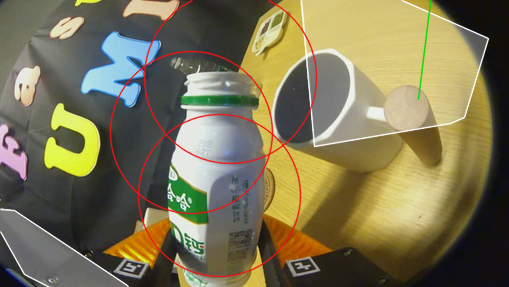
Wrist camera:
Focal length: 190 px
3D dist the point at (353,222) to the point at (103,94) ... 855 millimeters
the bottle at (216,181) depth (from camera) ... 79 millimeters
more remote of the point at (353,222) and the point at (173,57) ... the point at (173,57)
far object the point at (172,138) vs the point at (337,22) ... the point at (172,138)
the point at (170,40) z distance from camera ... 625 millimeters
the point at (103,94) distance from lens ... 532 millimeters
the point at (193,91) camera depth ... 82 millimeters
